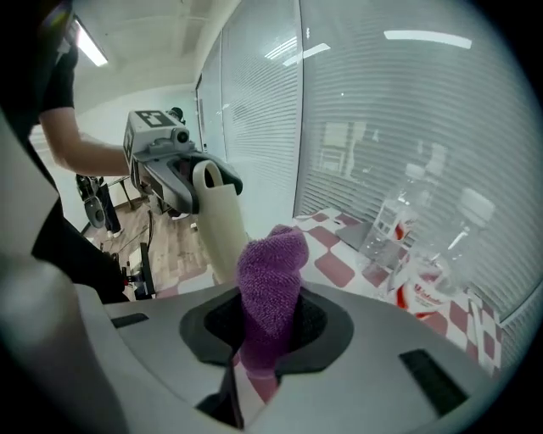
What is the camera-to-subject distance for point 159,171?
116 millimetres

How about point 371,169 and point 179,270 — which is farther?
point 179,270

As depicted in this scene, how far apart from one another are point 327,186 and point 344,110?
0.297 metres

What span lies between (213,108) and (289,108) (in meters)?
1.477

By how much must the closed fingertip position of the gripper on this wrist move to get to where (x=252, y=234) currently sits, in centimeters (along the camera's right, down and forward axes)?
(-18.8, 17.2, 130.9)

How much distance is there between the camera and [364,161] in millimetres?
355

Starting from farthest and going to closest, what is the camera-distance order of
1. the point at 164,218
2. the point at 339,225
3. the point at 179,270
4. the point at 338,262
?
1. the point at 164,218
2. the point at 179,270
3. the point at 339,225
4. the point at 338,262

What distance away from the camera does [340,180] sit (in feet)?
1.476

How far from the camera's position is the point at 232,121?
39.04 inches

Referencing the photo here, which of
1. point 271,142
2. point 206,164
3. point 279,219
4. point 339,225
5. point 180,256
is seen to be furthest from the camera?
point 180,256

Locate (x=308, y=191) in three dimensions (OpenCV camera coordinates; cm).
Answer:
(18.7, -11.2, 60.2)

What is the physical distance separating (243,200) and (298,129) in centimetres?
94.7

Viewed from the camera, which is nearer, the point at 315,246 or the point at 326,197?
the point at 315,246

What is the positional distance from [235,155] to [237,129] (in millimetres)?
256

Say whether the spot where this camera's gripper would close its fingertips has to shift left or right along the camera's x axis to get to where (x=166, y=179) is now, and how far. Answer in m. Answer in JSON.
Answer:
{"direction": "left", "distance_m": 0.103}

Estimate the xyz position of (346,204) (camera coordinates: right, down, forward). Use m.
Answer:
(0.300, -0.038, 0.457)

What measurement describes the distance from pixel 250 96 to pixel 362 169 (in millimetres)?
842

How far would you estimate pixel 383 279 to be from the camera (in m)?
0.210

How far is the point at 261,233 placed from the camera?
1.187 meters

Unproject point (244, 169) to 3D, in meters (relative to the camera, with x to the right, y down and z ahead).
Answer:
(-0.218, -0.388, 1.076)

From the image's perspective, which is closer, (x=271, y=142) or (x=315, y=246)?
(x=315, y=246)

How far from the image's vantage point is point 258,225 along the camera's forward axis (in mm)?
1205

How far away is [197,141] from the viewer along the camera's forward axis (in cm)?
251.4

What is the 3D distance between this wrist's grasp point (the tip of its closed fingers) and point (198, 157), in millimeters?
186

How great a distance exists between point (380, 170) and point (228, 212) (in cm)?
45.7

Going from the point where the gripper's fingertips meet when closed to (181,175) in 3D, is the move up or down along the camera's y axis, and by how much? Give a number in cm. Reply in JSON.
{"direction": "up", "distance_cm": 9.8}

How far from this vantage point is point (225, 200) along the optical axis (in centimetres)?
13.3
